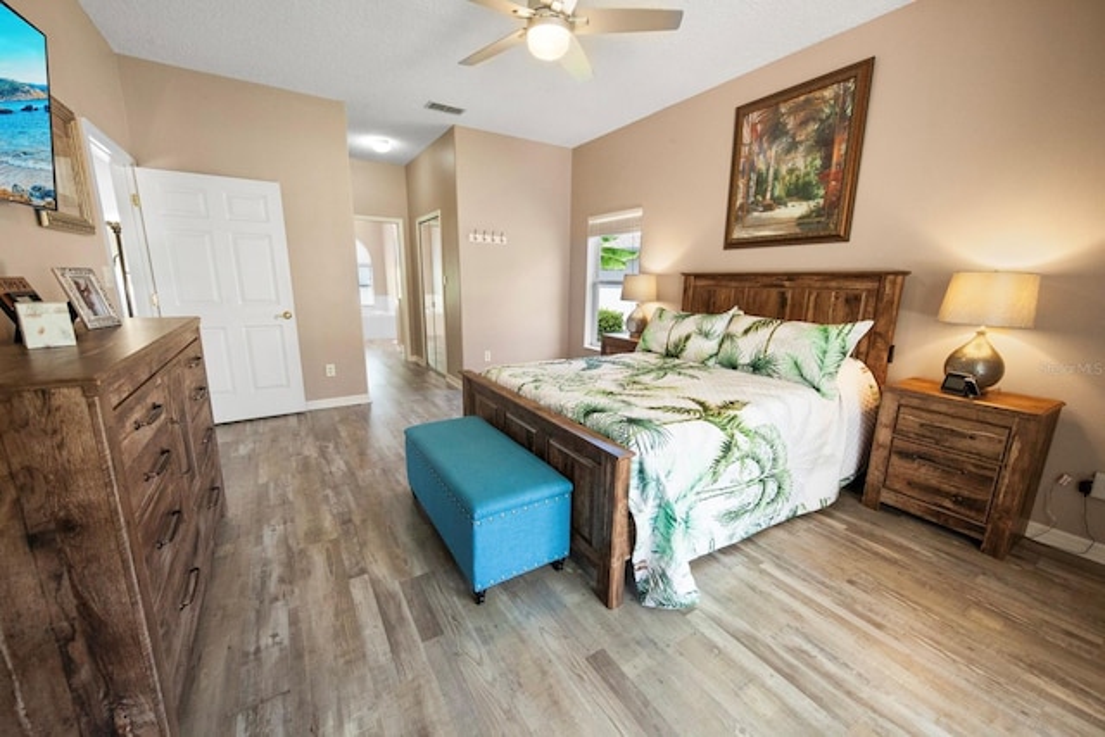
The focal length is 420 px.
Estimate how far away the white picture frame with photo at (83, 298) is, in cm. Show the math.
Endpoints: (71, 267), (104, 327)
True size: about 28.5 cm
Apparent size = sqrt((104 - 71)^2 + (327 - 267)^2) = 68 px
Distance from the camera = focal length * true size / apparent size = 420 * 28.5 / 68 = 176.0 cm
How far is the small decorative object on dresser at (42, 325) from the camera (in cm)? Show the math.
Endpoints: (19, 325), (73, 325)
True size: about 16.0 cm
Apparent size = 73 - 19 = 54 px
Distance from the camera = focal length * true size / apparent size = 420 * 16.0 / 54 = 124.4 cm
